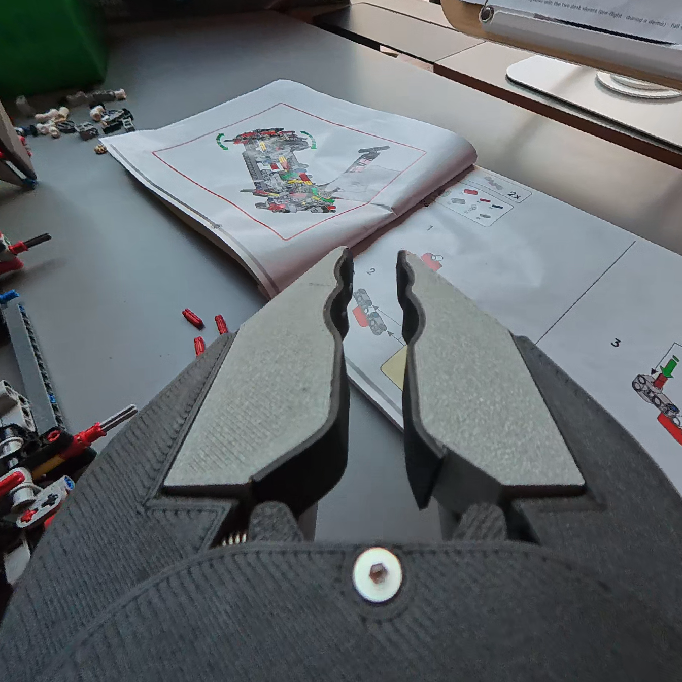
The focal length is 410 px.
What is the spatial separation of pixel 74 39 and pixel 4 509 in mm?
495

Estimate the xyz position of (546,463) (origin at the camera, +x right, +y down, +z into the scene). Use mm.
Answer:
(34, 20, 67)

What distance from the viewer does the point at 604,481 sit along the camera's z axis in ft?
0.211

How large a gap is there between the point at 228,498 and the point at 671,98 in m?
0.471

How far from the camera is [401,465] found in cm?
18.2

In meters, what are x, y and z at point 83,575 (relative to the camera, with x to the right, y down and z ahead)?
(-0.033, 0.030, 0.060)

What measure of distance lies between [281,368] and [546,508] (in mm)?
54

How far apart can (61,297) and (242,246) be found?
12.4 cm

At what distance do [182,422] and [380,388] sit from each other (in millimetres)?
131

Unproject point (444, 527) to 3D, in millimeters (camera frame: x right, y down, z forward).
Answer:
(41, 71, 164)

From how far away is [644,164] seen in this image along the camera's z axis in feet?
0.911

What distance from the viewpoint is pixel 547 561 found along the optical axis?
53mm

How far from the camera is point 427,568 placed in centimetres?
5.3

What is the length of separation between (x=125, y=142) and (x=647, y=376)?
40.6 centimetres

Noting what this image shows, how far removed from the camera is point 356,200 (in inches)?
10.83

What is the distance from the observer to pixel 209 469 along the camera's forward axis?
2.79 inches

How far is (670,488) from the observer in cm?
6.3

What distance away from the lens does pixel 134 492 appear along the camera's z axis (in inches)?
2.71
